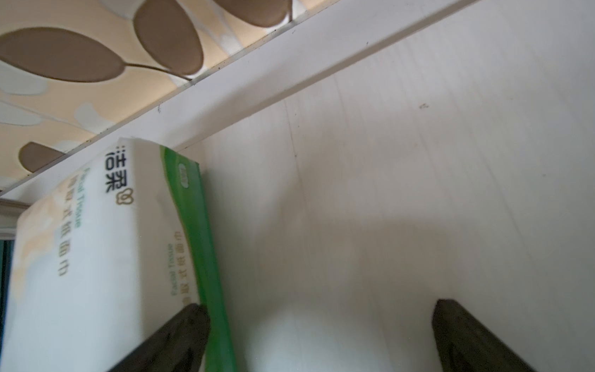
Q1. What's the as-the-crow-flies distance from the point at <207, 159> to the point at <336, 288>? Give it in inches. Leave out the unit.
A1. 4.6

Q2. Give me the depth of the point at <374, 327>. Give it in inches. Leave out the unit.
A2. 4.2

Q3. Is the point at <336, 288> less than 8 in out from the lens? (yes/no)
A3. Yes

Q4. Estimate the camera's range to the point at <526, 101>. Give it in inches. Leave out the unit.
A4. 4.0

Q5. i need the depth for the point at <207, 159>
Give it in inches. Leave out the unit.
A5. 6.8

